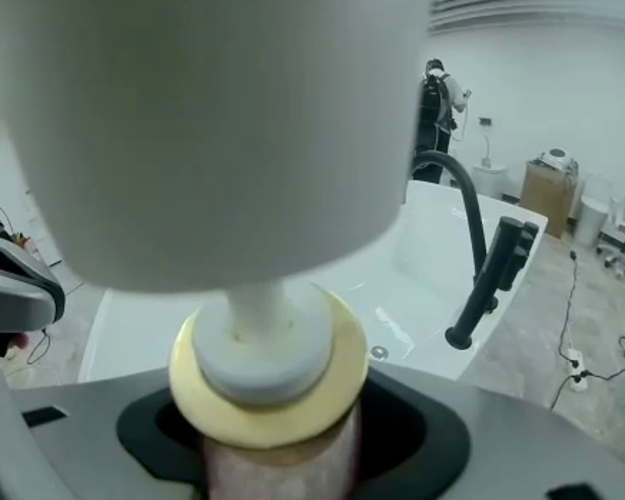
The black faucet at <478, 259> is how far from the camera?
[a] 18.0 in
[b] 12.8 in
[b] 12.8 in
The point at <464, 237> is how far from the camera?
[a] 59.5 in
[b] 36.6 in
[b] 36.6 in
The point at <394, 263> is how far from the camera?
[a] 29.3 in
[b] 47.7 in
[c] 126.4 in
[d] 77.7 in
[b] 47.7 in
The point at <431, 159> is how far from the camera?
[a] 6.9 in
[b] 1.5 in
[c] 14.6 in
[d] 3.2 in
[c] 14.6 in
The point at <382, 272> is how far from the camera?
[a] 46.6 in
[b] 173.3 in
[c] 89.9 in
[a] 46.6 in
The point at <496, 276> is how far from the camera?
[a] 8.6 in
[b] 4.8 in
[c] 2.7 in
[a] 8.6 in
